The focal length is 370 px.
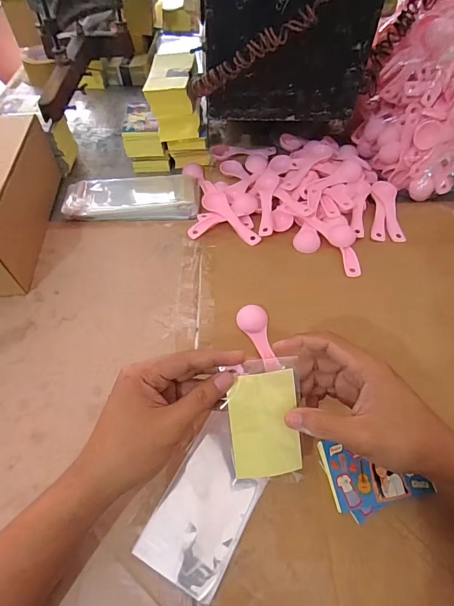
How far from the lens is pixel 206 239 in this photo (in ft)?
1.699

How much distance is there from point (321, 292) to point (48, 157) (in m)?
0.460

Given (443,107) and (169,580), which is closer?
(169,580)

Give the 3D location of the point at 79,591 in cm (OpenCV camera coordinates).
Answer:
(-11.9, 23.2, 29.6)

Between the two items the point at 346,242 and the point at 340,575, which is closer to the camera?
the point at 340,575

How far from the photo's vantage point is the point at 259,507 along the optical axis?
0.334 m

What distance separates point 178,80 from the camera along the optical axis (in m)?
0.502

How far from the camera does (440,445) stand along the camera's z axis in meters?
0.275

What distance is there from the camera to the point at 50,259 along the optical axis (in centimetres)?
49.6

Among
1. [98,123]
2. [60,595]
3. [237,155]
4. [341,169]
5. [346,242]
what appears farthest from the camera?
[98,123]

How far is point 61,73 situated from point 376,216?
545mm

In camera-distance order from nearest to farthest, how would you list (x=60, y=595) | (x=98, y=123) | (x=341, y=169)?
(x=60, y=595) → (x=341, y=169) → (x=98, y=123)

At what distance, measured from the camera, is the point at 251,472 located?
32.0 cm

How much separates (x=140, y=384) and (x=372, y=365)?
187 millimetres

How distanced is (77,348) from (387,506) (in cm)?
35.4

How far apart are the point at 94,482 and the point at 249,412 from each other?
132mm

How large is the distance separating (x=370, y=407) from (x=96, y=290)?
34.4cm

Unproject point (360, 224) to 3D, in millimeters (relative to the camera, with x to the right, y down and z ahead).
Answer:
(192, -113, 527)

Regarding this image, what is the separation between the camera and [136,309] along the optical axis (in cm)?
45.0

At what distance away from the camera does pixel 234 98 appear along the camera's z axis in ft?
1.604

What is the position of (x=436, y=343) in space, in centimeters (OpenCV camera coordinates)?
(23.9, 4.6, 41.8)

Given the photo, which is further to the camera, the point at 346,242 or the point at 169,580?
the point at 346,242

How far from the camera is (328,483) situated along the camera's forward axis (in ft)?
1.123
